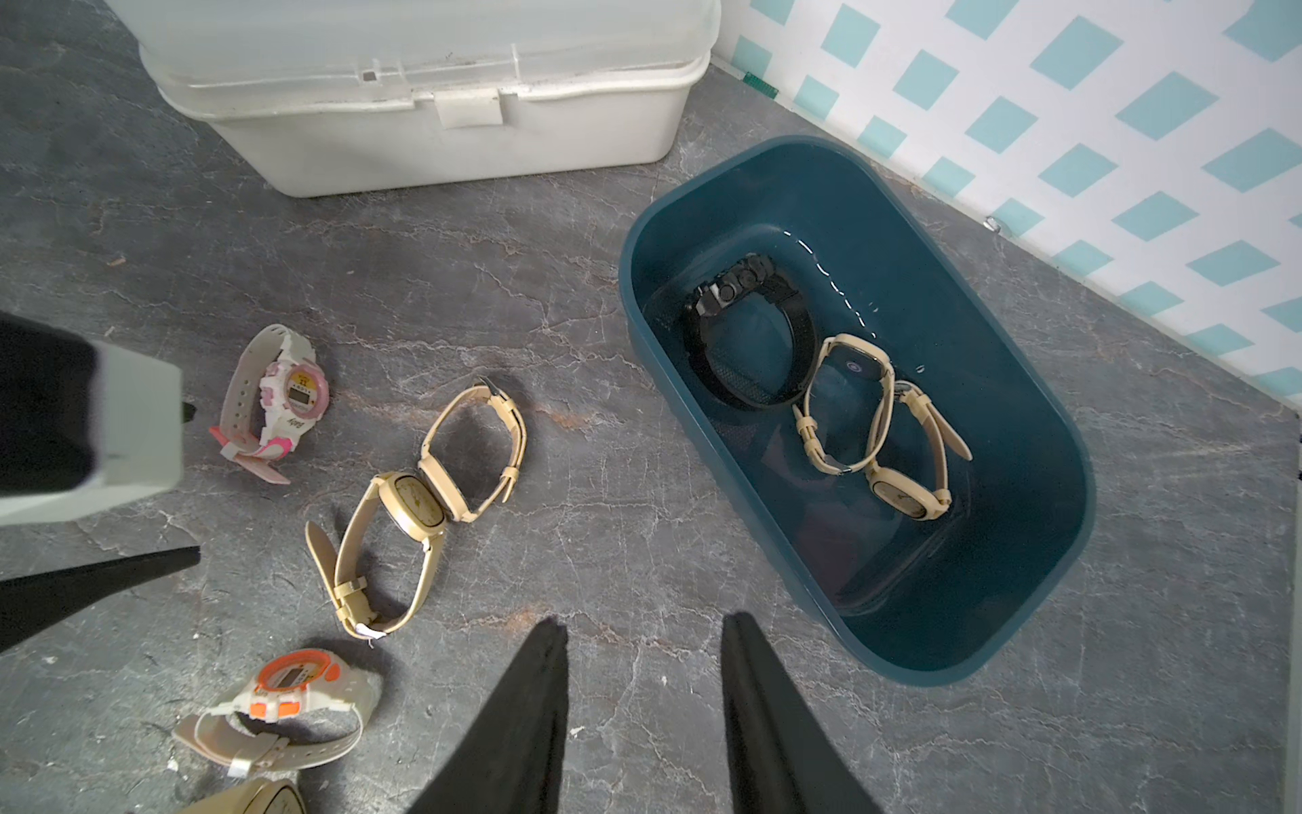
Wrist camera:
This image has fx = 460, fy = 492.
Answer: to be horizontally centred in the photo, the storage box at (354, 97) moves right.
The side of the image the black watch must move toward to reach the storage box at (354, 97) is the left.
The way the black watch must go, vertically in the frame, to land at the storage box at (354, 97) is up.
